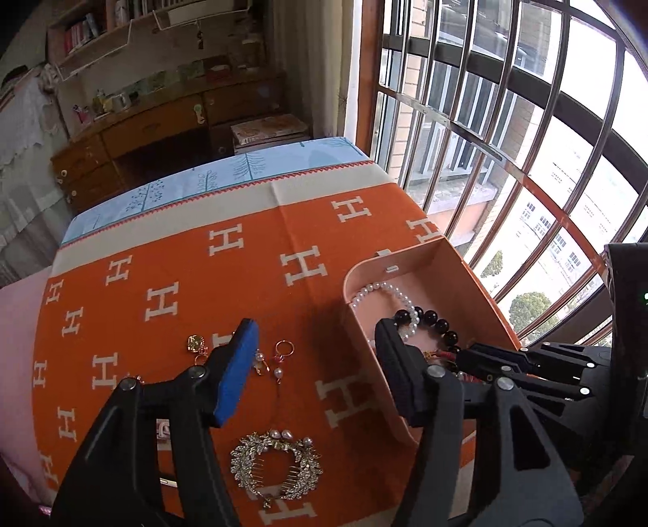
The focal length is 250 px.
1. Please tell me whether the spot at pixel <439, 134> or the spot at pixel <302, 442> is farther from the camera.
The spot at pixel <439, 134>
2. Please tell me whether the spot at pixel <139, 277> or the spot at pixel <252, 159> is farther from the camera.
The spot at pixel <252, 159>
3. Please tell me whether the spot at pixel <226, 389> or the spot at pixel <293, 373> is farther from the camera.
The spot at pixel <293, 373>
